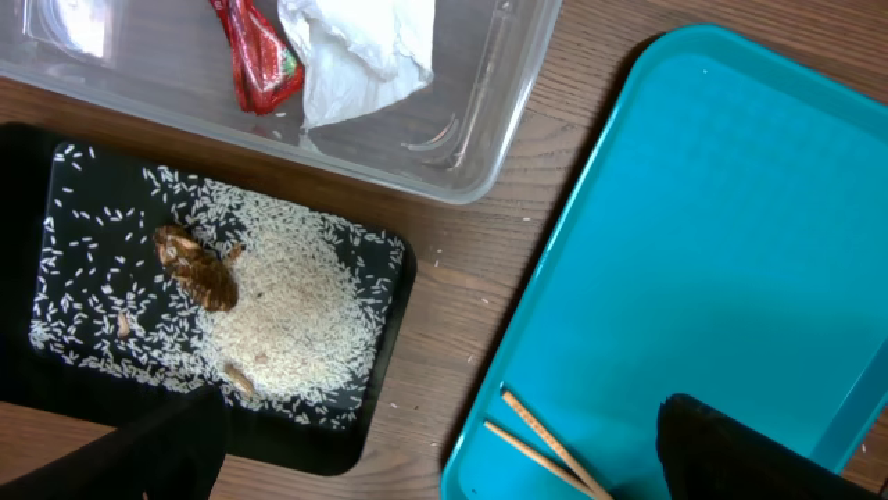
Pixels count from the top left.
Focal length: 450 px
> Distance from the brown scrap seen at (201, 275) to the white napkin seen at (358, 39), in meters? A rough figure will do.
0.19 meters
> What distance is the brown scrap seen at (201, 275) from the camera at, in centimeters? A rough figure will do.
30 centimeters
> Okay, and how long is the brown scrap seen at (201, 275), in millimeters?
73 millimeters
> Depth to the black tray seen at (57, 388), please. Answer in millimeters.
330 millimeters
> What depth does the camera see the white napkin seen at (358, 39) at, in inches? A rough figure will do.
10 inches
